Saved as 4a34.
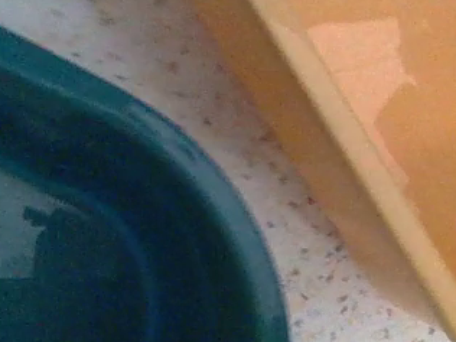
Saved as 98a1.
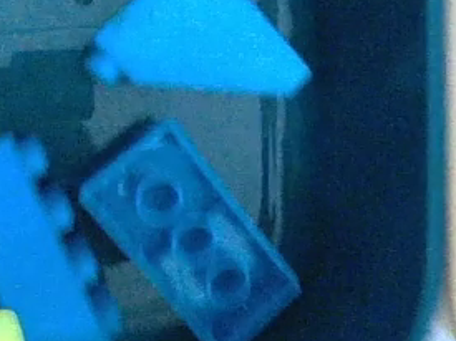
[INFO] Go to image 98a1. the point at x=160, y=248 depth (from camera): 18.3 centimeters
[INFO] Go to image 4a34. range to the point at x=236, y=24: 12.1 centimeters
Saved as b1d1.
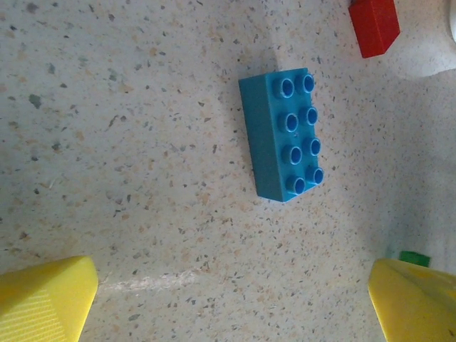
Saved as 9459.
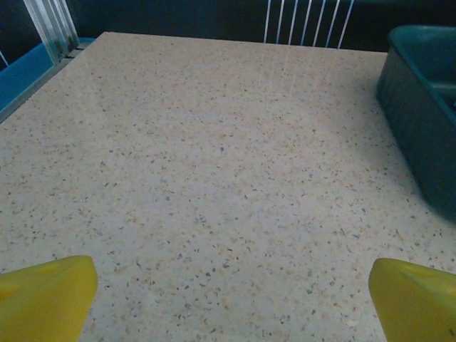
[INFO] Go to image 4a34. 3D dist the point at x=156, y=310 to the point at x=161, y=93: 5.8 centimeters
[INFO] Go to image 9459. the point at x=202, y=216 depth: 20.2 centimeters
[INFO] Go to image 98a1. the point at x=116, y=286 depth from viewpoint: 20.2 centimeters
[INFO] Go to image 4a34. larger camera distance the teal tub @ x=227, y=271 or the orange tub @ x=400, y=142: The orange tub
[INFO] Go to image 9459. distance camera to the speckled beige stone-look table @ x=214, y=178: 22.7 centimeters
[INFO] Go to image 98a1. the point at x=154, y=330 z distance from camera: 20.6 centimeters
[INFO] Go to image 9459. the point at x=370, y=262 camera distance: 18.1 centimeters
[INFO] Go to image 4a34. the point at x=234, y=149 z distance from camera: 15.8 centimeters
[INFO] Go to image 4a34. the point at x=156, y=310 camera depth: 14.6 centimeters
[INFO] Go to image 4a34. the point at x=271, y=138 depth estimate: 16.0 centimeters
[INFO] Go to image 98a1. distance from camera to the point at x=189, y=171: 18.4 centimeters
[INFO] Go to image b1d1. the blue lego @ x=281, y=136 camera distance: 13.4 centimeters
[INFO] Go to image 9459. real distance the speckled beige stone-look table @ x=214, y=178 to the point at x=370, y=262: 12.7 centimeters
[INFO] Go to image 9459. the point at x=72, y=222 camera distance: 19.5 centimeters
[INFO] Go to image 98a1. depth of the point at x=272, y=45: 17.6 centimeters
